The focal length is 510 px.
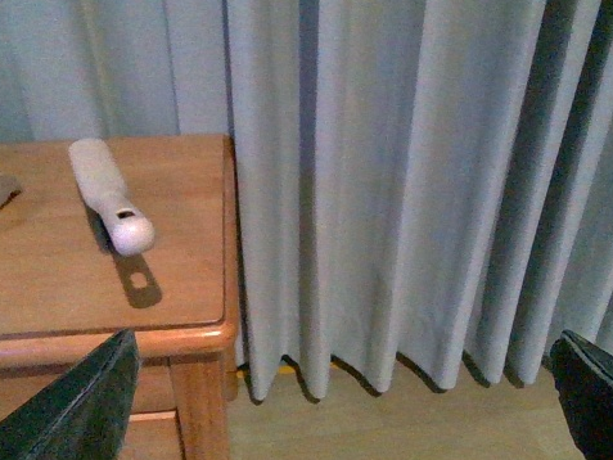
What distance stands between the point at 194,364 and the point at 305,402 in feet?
2.141

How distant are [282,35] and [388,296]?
1.523ft

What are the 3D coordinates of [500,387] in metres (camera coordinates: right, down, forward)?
(0.397, 0.323, 1.045)

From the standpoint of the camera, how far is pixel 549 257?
0.857 meters

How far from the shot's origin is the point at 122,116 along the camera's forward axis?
2.306 ft

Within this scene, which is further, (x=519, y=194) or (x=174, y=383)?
(x=519, y=194)

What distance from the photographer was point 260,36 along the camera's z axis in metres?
0.623

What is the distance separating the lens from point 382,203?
0.830 meters

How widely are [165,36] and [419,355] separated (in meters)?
0.744

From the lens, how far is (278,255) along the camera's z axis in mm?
823

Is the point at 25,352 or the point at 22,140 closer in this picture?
the point at 25,352

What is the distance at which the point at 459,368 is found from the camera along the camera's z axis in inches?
42.86

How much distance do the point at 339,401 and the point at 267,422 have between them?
0.147 m

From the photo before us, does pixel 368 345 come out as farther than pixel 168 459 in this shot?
Yes

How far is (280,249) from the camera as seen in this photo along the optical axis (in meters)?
0.822

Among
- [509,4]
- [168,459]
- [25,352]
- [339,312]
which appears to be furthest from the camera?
[339,312]

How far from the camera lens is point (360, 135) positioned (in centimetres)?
76.3

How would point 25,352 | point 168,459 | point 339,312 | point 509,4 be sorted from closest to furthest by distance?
point 25,352
point 168,459
point 509,4
point 339,312

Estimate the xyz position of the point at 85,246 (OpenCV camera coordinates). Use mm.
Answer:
(-200, 15, 459)

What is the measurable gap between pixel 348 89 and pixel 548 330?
61.2 centimetres

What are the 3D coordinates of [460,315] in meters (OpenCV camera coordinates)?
(0.278, 0.154, 0.924)

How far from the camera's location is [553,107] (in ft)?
2.302

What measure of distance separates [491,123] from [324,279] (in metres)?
0.343
